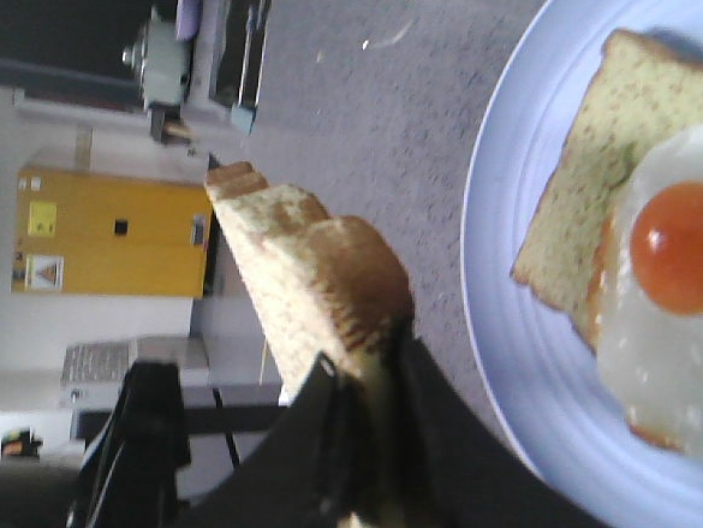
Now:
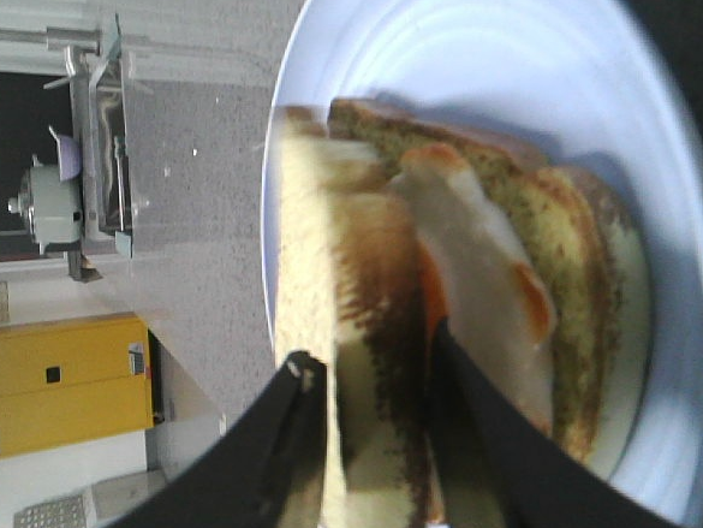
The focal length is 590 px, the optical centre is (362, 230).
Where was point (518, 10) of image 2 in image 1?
out of view
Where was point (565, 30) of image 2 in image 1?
out of view
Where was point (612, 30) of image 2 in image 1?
out of view
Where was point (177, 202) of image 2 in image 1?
[326, 91]
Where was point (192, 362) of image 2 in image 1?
hidden
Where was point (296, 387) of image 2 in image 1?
on the gripper
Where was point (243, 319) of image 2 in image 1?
[394, 218]
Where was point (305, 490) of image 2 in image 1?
on the gripper
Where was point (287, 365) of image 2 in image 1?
on the gripper
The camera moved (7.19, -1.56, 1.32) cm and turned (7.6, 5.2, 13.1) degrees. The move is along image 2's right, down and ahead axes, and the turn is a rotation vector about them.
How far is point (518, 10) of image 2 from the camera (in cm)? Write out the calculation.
Same point in image 1: out of view, so can't triangulate
Depth ≈ 16.9 cm
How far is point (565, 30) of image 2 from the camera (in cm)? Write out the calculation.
Same point in image 1: out of view, so can't triangulate
Depth ≈ 15.4 cm
